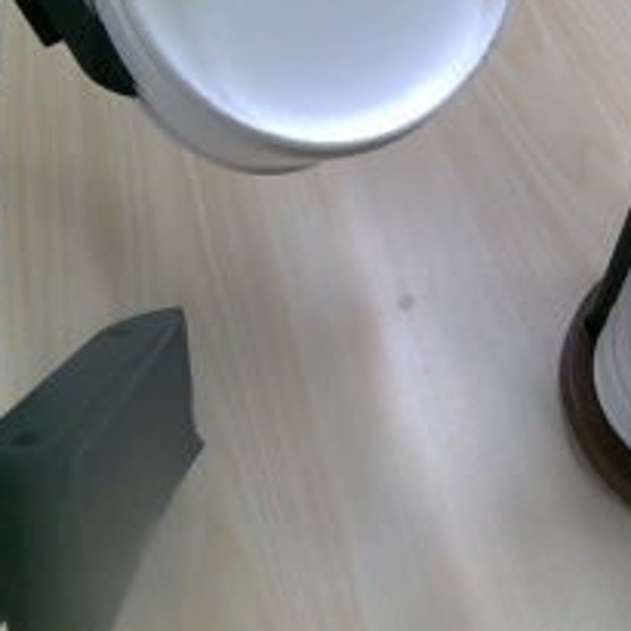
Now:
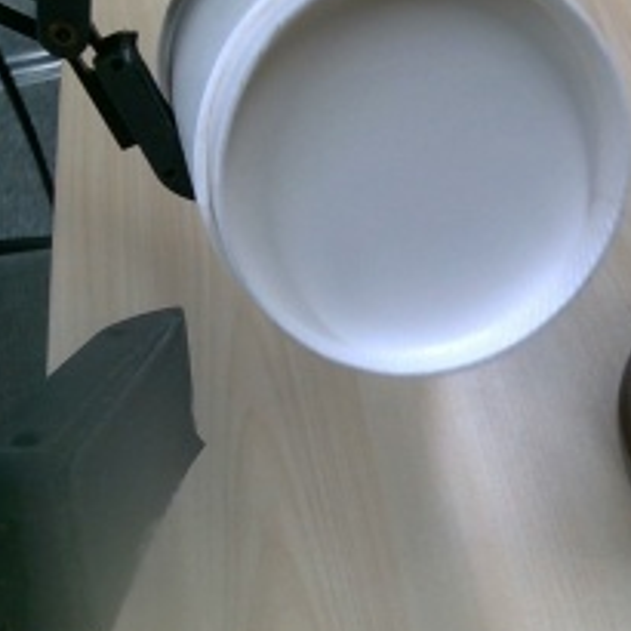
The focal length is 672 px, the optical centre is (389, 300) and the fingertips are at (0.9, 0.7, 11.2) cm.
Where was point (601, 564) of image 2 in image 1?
[546, 530]
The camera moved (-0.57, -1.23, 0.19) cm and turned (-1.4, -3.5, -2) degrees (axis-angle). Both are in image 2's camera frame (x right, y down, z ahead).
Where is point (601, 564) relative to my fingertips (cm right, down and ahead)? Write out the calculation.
Same point in image 1: (546, 530)
Lens distortion: small
Without the rotation = (546, 530) rotated by (1.4, 3.5, 2) degrees = (581, 521)
Disparity in y = 521 − 564 = -43 px
Pixels from centre = 521 − 300 = 221 px
Depth = (focal length × move down − pixels from centre × move ahead) ÷ disparity = (672 × (-1.23) − 221 × 0.19) ÷ (-43) = (-826.56 − 41.99) ÷ (-43) = -868.55 ÷ (-43) = 20.2 cm
Right of the camera = (x − centre x) × depth ÷ focal length = (601 − 389) × 20.2 ÷ 672 = 6.4 cm
Down from the camera = (y − centre y) × depth ÷ focal length = (564 − 300) × 20.2 ÷ 672 = 7.9 cm
Offset = (right, down, depth) − fingertips = (6.4, 7.9, 20.2) − (0.9, 0.7, 11.2) = (5.5, 7.2, 9.0) cm
Between the fingers? no
